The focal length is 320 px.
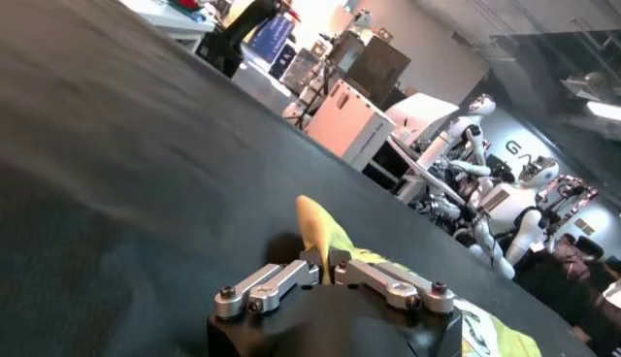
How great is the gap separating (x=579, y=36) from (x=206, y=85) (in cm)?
623.0

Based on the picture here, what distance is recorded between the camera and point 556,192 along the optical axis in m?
2.445

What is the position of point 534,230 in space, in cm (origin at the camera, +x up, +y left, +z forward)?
(-29.6, -129.5, 183.4)

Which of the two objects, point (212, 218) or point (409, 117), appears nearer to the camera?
point (212, 218)

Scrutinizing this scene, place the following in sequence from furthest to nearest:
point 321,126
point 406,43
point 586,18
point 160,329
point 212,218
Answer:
point 406,43
point 586,18
point 321,126
point 212,218
point 160,329

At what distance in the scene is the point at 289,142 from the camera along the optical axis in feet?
1.620

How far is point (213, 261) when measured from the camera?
0.657ft

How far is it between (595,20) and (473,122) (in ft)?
10.140

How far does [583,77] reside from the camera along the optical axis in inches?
206.40

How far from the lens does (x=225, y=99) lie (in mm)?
461

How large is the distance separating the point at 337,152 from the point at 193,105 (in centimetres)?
99.5

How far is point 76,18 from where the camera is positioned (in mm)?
355

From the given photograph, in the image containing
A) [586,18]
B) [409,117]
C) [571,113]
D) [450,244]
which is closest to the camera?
[450,244]

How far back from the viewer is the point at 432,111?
2.585 metres

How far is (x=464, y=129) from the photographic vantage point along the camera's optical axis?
9.338 feet

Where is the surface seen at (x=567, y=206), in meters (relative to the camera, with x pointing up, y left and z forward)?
(-0.200, -1.915, 2.361)

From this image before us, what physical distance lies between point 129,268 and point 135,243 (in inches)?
0.72

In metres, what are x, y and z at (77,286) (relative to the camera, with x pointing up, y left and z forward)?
(-0.047, 0.102, 0.137)

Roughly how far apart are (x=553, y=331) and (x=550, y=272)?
264.0 centimetres

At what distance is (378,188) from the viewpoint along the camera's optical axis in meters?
0.620

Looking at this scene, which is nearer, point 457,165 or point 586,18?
point 457,165

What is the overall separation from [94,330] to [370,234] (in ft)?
1.061

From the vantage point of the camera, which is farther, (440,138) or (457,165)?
(457,165)
